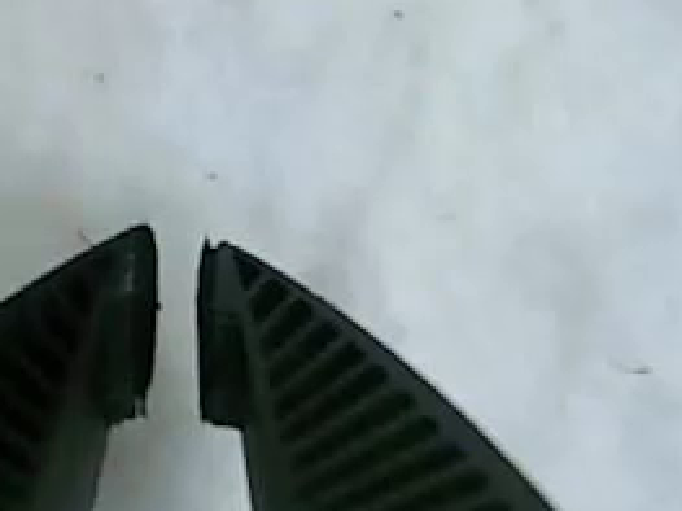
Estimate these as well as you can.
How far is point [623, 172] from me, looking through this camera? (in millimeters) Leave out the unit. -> 181
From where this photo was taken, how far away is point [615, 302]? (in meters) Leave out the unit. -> 0.181
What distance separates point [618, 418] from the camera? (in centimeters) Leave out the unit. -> 18.1
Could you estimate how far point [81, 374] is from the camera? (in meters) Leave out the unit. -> 0.115
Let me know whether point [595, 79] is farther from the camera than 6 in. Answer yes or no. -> Yes
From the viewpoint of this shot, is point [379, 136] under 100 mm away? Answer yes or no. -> No
